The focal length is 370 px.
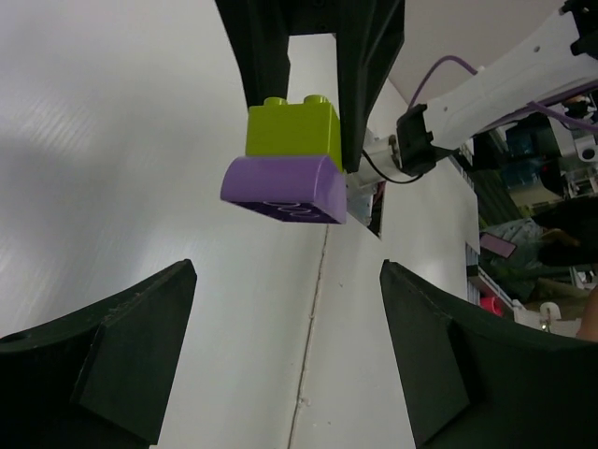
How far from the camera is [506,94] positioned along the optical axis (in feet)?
1.33

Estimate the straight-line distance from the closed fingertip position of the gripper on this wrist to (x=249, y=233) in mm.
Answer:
291

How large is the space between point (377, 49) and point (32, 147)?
280 mm

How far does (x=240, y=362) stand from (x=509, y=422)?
35.6 centimetres

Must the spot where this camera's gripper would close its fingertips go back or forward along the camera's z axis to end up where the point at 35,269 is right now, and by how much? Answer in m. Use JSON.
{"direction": "forward", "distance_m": 0.124}

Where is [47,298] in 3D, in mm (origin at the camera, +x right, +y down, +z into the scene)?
(-194, 56, 275)

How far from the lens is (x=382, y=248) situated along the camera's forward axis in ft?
2.11

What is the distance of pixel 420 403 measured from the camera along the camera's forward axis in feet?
0.34

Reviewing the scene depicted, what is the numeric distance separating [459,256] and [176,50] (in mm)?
775

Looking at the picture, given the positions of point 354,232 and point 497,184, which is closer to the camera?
point 354,232

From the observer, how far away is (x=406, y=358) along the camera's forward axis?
0.12 meters

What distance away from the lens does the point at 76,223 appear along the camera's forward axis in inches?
11.85

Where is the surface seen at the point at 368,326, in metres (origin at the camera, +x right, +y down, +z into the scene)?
(0.101, 0.155, 0.558)

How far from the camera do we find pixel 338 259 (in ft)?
1.79

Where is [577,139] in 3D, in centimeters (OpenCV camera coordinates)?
(61.8, -19.1, 81.4)

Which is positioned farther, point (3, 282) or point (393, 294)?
point (3, 282)

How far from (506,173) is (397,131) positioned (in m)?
4.41

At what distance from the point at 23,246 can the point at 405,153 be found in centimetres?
46.3

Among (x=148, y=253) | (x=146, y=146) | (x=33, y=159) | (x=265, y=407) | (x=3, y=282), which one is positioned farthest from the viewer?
(x=265, y=407)

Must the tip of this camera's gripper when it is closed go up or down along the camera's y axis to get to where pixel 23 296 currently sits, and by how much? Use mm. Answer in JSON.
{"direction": "down", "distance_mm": 34}

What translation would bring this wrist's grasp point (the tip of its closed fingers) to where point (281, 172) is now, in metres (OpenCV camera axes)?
(0.000, -0.035, -0.032)

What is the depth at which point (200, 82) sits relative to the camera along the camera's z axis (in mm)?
432

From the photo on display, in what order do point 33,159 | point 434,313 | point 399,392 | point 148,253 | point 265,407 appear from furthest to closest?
point 399,392 > point 265,407 > point 148,253 > point 33,159 > point 434,313

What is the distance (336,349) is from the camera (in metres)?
0.49

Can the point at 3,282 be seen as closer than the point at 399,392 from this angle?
Yes

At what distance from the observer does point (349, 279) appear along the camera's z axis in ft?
1.81

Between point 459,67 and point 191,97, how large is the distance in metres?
0.62
